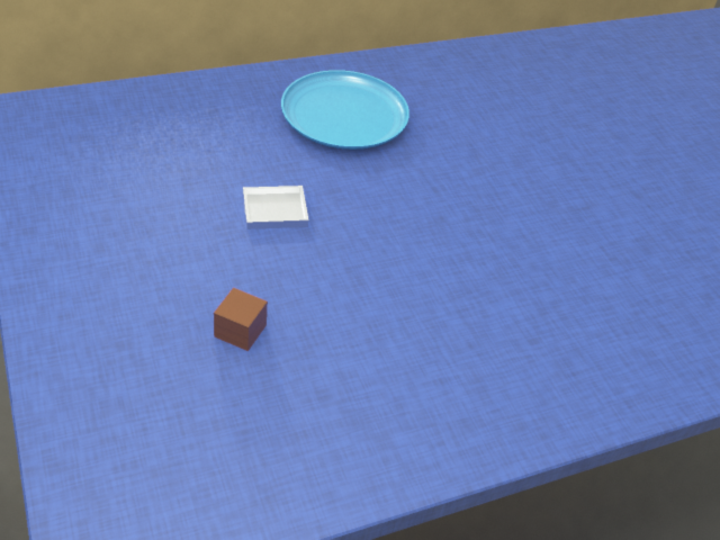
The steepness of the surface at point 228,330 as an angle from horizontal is 90 deg.
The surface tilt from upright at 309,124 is 90 deg.
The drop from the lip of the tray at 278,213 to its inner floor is 0.8 cm.
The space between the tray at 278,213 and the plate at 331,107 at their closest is 8.3 cm.
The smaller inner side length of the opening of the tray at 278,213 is 5.3 cm.
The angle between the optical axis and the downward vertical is 44 deg.
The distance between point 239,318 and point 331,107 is 41.9 cm.
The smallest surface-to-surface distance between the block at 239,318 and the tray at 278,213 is 12.5 cm.
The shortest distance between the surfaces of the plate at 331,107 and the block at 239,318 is 28.7 cm.
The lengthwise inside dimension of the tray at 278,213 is 6.3 cm.
